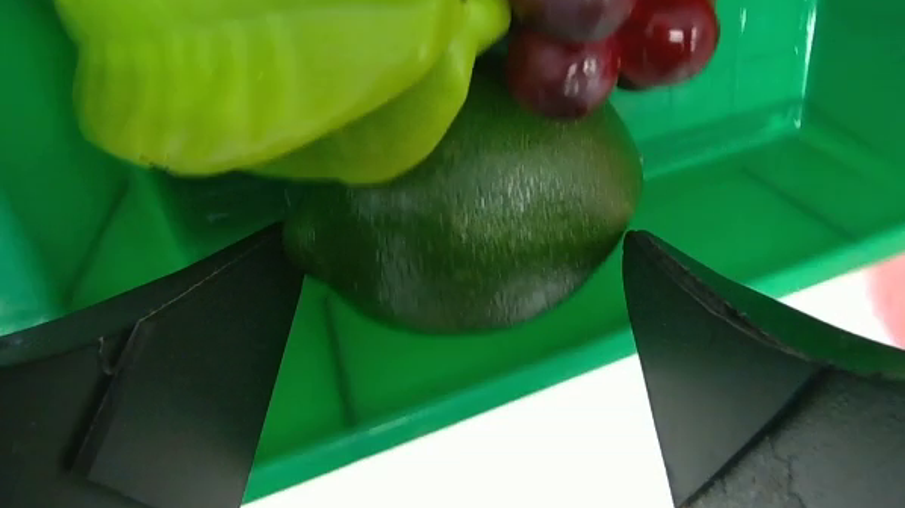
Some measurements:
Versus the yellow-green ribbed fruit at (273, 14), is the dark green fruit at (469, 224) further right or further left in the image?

right

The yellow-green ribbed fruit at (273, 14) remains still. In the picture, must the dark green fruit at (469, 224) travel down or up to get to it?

up

